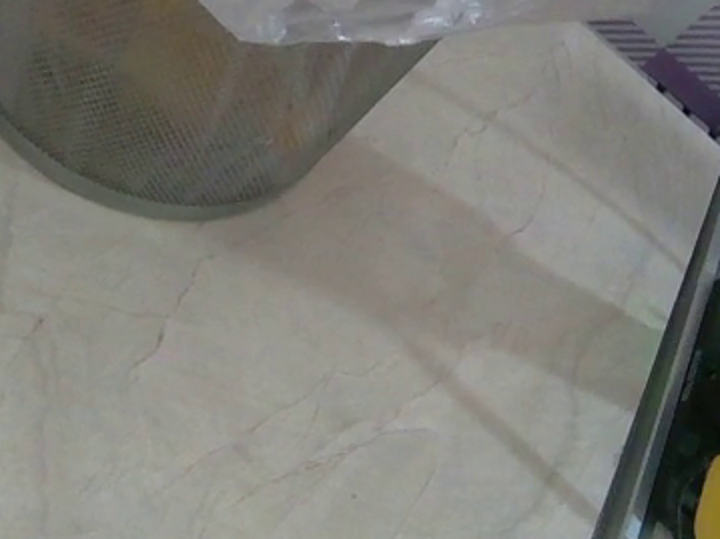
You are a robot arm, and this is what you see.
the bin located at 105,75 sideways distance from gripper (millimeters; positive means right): -76
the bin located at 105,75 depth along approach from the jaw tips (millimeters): 232
